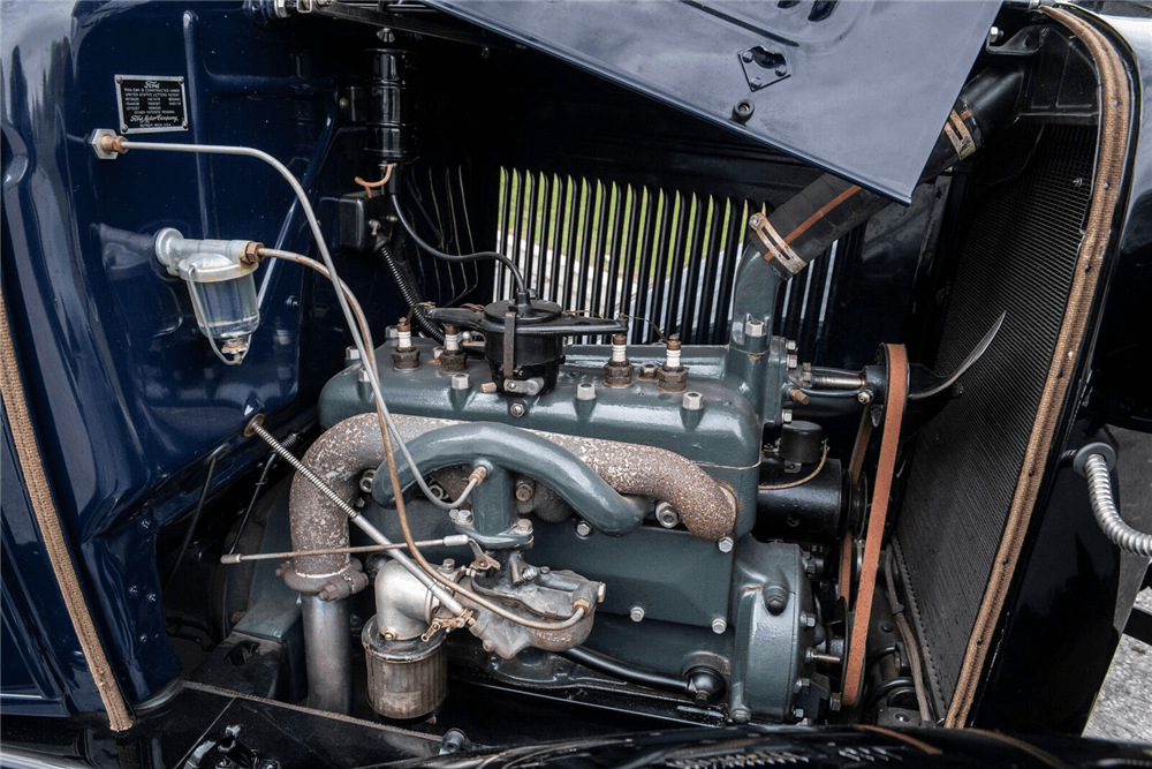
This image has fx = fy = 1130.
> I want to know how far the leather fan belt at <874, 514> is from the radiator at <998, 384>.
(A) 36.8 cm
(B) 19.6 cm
B
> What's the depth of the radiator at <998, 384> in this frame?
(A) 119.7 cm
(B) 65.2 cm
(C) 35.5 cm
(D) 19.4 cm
A
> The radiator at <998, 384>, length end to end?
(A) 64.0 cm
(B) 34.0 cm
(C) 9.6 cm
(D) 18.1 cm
A
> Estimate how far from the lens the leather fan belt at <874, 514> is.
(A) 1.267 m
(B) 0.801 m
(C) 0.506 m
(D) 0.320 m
A
